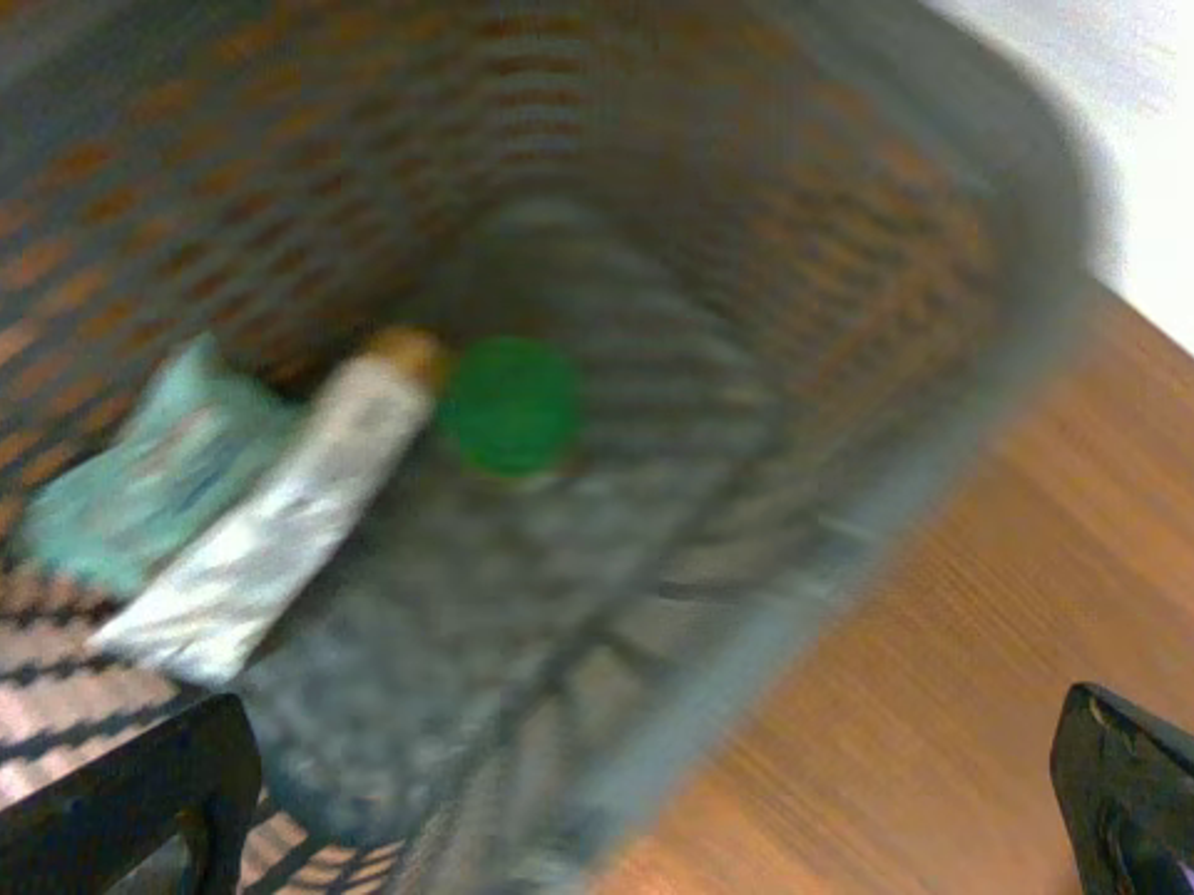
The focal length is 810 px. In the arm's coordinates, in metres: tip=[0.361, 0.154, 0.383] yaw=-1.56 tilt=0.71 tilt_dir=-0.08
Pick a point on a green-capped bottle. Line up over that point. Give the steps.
Green-capped bottle: pixel (513, 403)
Spot straight below the gripper: (621, 688)
Error right in the picture ≈ -0.051 m
Error up in the picture ≈ 0.129 m
Picture right, in the arm's axes = (cos(yaw), sin(yaw)) = (cos(-1.56), sin(-1.56)) = (0.011, -1.000)
Picture up, in the arm's axes = (-sin(yaw), cos(yaw)) = (1.000, 0.011)
Move = error right × picture right + error up × picture up = -0.051 × (0.011, -1.000) + 0.129 × (1.000, 0.011) = (0.128, 0.052) m
Goal = tip + move = (0.361, 0.154) + (0.128, 0.052) = (0.489, 0.206) m
Distance to move = √(0.128² + 0.052²) = 0.138 m
Lined up to begin with (within 0.02 m)? 0.138 ≥ 0.02, so no
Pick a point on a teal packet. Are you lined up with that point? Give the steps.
Teal packet: pixel (150, 461)
Spot straight below the gripper: (621, 688)
Error right in the picture ≈ -0.221 m
Error up in the picture ≈ 0.097 m
Picture right, in the arm's axes = (cos(yaw), sin(yaw)) = (cos(-1.56), sin(-1.56)) = (0.011, -1.000)
Picture up, in the arm's axes = (-sin(yaw), cos(yaw)) = (1.000, 0.011)
Move = error right × picture right + error up × picture up = -0.221 × (0.011, -1.000) + 0.097 × (1.000, 0.011) = (0.095, 0.222) m
Goal = tip + move = (0.361, 0.154) + (0.095, 0.222) = (0.456, 0.376) m
Distance to move = √(0.095² + 0.222²) = 0.241 m
Lined up (within 0.02 m)? 0.241 ≥ 0.02, so no
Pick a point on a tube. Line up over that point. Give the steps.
Tube: pixel (274, 533)
Spot straight below the gripper: (621, 688)
Error right in the picture ≈ -0.169 m
Error up in the picture ≈ 0.067 m
Picture right, in the arm's axes = (cos(yaw), sin(yaw)) = (cos(-1.56), sin(-1.56)) = (0.011, -1.000)
Picture up, in the arm's axes = (-sin(yaw), cos(yaw)) = (1.000, 0.011)
Move = error right × picture right + error up × picture up = -0.169 × (0.011, -1.000) + 0.067 × (1.000, 0.011) = (0.065, 0.170) m
Goal = tip + move = (0.361, 0.154) + (0.065, 0.170) = (0.426, 0.324) m
Distance to move = √(0.065² + 0.170²) = 0.182 m
Lined up to begin with (within 0.02 m)? 0.182 ≥ 0.02, so no
